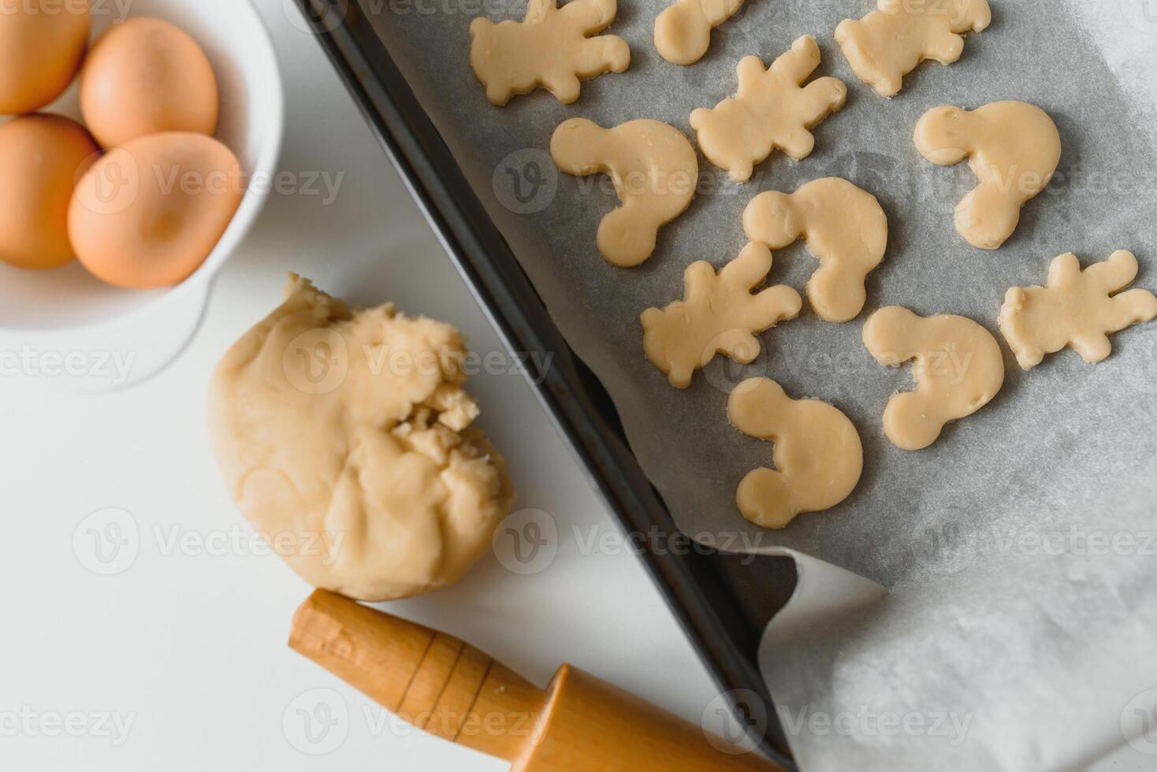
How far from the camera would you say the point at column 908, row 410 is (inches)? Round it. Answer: 17 in.
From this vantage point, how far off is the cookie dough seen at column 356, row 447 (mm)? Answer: 387 mm.
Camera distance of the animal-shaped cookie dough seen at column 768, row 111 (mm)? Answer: 430 mm.
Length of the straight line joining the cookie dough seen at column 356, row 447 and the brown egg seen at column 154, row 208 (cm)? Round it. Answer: 9 cm.
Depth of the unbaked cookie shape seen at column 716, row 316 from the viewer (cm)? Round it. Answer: 42 cm.
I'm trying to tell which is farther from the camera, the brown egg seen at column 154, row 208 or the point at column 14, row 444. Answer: The point at column 14, row 444.
